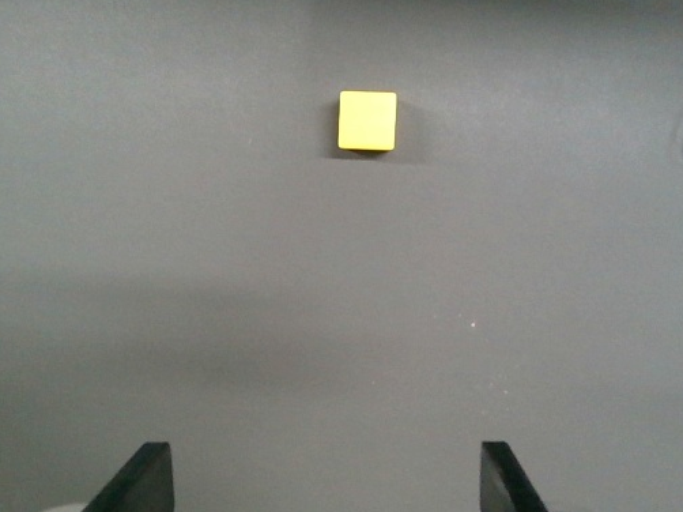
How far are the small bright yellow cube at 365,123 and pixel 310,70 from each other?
Straight line: 0.089 m.
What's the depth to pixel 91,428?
Looks like 0.596 m.
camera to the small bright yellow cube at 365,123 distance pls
0.475 m from the camera.
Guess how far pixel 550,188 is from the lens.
0.525 m or so.
